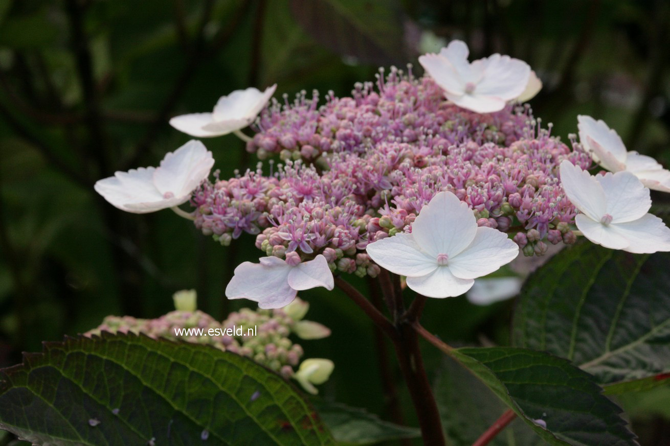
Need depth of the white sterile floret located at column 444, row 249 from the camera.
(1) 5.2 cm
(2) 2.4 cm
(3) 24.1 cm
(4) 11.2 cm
(3) 24.1 cm
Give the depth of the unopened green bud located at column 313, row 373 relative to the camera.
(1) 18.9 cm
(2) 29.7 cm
(2) 29.7 cm
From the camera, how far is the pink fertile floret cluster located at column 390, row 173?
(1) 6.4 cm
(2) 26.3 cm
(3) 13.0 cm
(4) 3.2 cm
(2) 26.3 cm
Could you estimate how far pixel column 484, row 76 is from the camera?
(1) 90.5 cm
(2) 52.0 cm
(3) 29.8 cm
(3) 29.8 cm
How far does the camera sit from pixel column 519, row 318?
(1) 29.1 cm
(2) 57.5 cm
(1) 29.1 cm
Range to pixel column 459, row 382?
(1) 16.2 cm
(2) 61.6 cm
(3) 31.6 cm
(3) 31.6 cm
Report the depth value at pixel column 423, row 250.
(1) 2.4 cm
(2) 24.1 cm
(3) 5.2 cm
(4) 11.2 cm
(2) 24.1 cm
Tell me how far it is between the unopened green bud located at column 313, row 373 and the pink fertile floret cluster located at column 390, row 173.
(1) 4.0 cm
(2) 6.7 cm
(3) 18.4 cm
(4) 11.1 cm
(2) 6.7 cm
